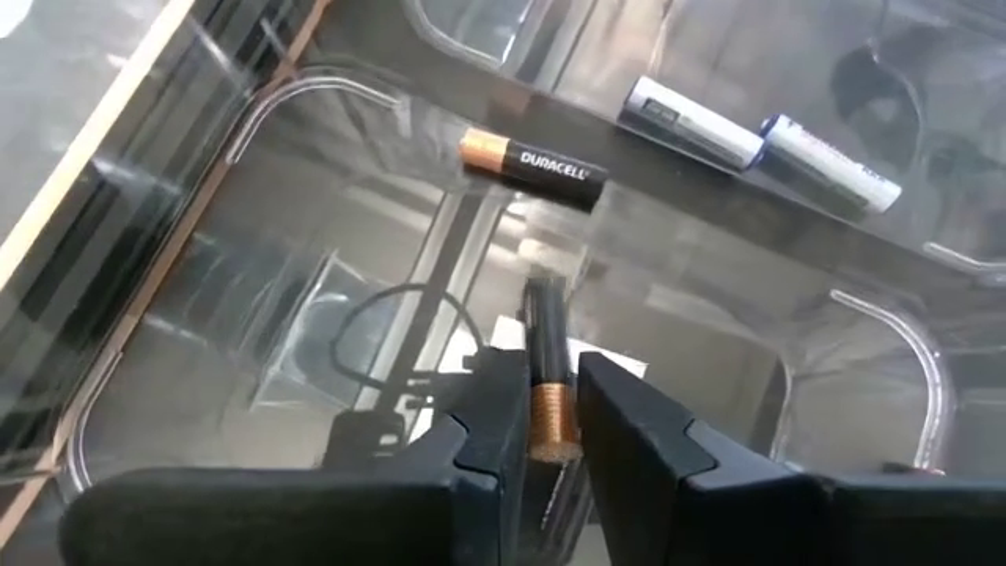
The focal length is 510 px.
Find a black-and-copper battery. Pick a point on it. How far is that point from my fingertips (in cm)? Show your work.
Where the fingertips would meet: pixel (554, 376), depth ≈ 11.0 cm
Black-and-copper battery: pixel (554, 175), depth ≈ 14.9 cm
Ahead = object depth - fingertip depth = 14.9 - 11.0 = 3.9 cm
Right of the fingertips ≈ 0.3 cm
Down from the fingertips ≈ -5.2 cm
Total distance = sqrt(ahead^2 + right^2 + down^2) = sqrt(3.9^2 + 0.3^2 + (-5.2)^2) = 6.5 cm
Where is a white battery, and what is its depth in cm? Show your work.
Location: (843, 173)
Opposite edges: (762, 123), (892, 203)
Size in the image = sqrt((892 - 762)^2 + (203 - 123)^2) = 153 px
True size ≈ 4.5 cm
Depth = focal length * true size / size in the image = 510 * 4.5 / 153 = 15.0 cm
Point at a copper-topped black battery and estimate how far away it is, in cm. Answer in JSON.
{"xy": [543, 305], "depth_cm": 14.7}
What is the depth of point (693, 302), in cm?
15.4
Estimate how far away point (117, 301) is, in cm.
14.5
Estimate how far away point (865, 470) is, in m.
0.145
